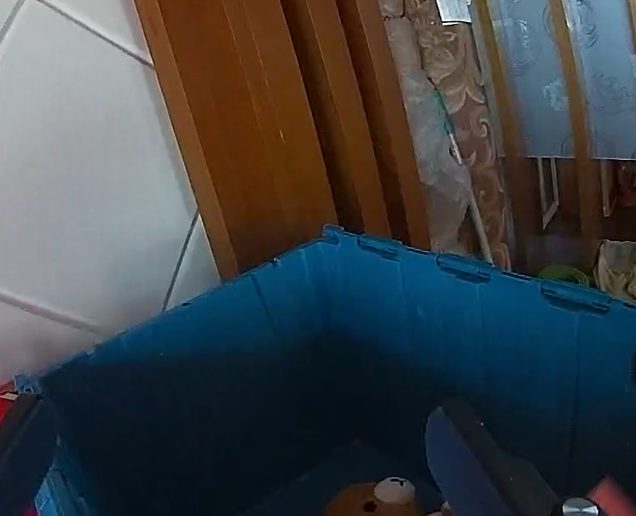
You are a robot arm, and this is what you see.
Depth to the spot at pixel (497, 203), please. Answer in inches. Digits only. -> 48.1
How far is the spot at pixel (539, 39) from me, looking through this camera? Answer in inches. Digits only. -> 46.2
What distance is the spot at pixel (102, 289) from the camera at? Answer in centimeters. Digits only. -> 72.6
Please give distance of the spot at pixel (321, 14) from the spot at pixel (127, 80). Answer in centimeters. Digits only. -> 32.4
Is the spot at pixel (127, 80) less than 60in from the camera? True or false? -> True.
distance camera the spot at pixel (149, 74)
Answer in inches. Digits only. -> 29.6
